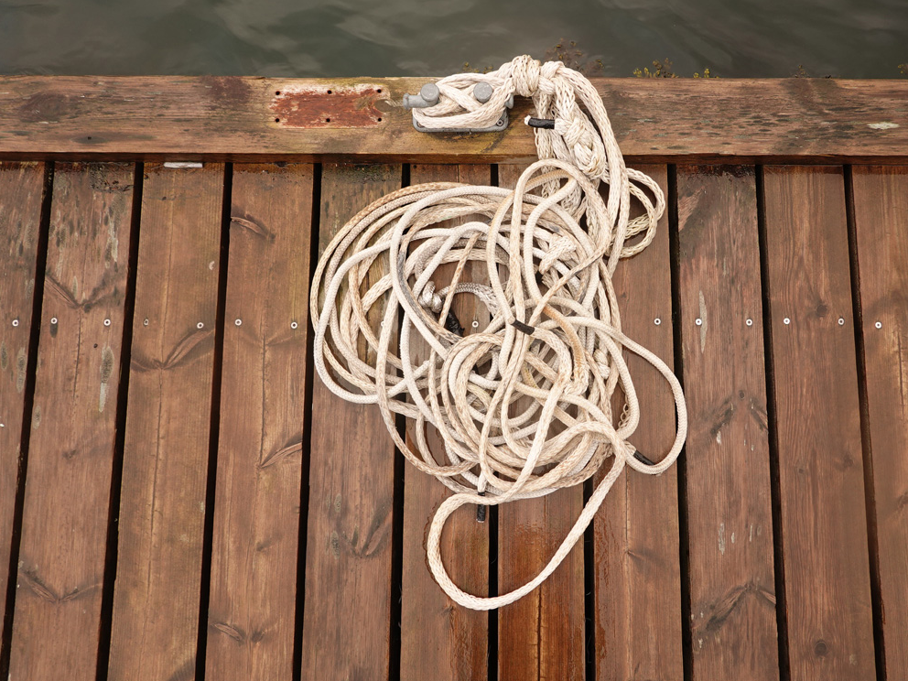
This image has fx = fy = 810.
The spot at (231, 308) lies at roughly 1.3 m from the camera.
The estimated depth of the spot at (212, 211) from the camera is 1.3 m.
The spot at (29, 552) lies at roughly 1.2 m from the camera.
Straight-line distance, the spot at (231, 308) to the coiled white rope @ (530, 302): 0.5 m.
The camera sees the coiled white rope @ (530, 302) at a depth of 1.2 m.
